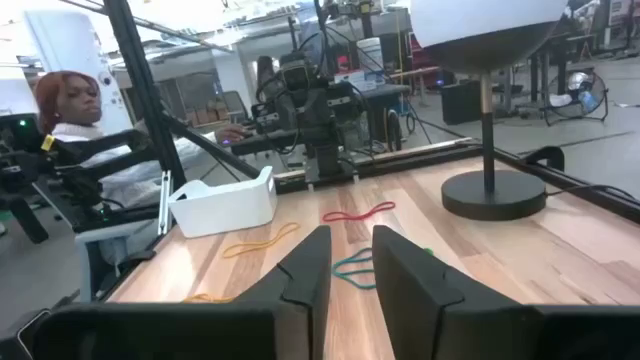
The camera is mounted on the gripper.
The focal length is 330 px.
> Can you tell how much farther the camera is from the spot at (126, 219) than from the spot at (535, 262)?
~40.9cm
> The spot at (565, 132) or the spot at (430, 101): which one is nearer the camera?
the spot at (565, 132)
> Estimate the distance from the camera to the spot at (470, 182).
~55.9cm
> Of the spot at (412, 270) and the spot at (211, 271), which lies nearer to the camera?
the spot at (412, 270)
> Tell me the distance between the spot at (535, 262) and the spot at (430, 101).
~521.4cm
